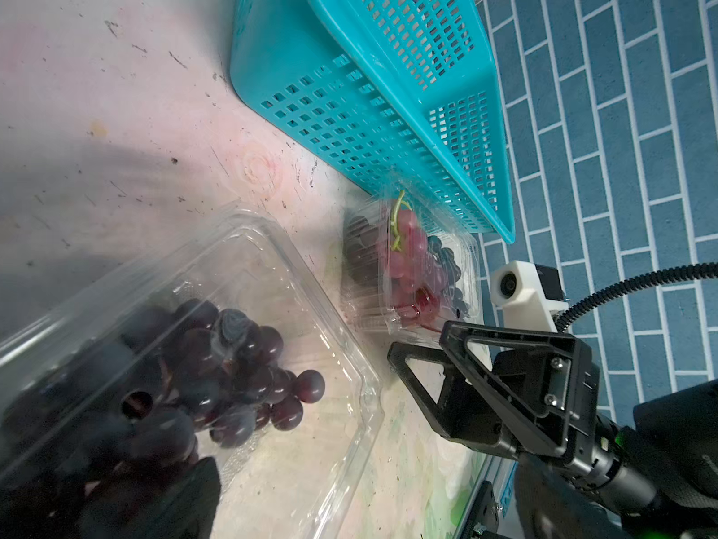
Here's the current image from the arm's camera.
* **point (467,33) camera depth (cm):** 38.9
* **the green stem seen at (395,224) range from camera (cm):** 23.6
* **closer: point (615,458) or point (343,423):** point (615,458)
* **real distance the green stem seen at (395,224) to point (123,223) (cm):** 16.6
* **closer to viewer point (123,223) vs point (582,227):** point (123,223)
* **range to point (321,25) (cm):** 14.2
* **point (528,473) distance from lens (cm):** 7.7
